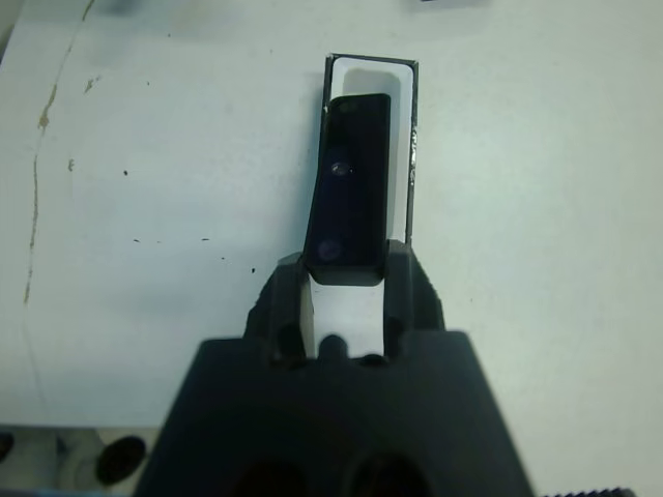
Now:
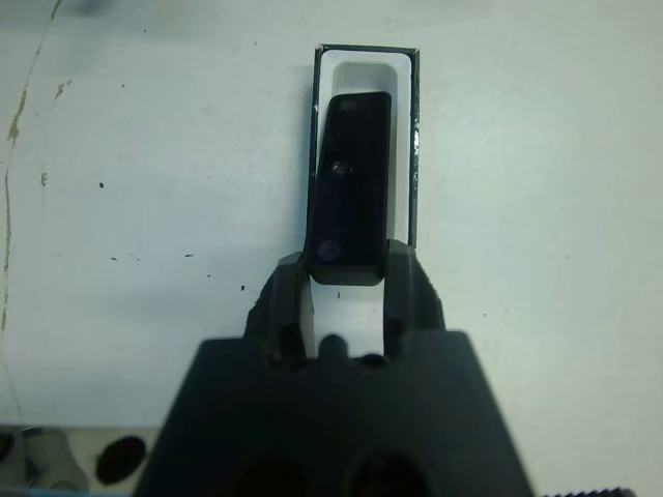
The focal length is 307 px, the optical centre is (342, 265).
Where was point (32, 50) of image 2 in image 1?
[63, 46]
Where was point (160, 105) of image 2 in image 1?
[181, 102]
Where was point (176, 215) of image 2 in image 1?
[193, 203]
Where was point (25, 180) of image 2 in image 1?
[53, 166]
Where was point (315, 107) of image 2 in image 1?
[325, 108]
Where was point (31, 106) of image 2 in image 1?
[61, 98]
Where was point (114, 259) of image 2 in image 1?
[134, 241]
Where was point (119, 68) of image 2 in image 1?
[145, 67]
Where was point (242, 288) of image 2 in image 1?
[253, 271]
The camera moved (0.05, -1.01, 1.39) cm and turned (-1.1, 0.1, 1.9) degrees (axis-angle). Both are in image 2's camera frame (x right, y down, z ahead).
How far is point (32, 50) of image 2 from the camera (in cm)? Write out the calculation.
In image 1: (63, 46)
Lens distortion: too large to triangulate
Estimated depth ≈ 17.4 cm
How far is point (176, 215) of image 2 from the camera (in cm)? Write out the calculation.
In image 1: (193, 203)
Lens distortion: small
Corrected for the turn = (193, 203) rotated by (1.1, -0.1, -1.9) degrees = (190, 202)
Disparity in x = 190 − 176 = 14 px
Pixels from centre = 190 − 342 = -152 px
Depth = (focal length × move right − pixels from centre × move ahead) / disparity = (307 × 0.05 − (-152) × 1.39) / 14 = (15.35 − (-211.28)) / 14 = 226.63 / 14 = 16.2 cm
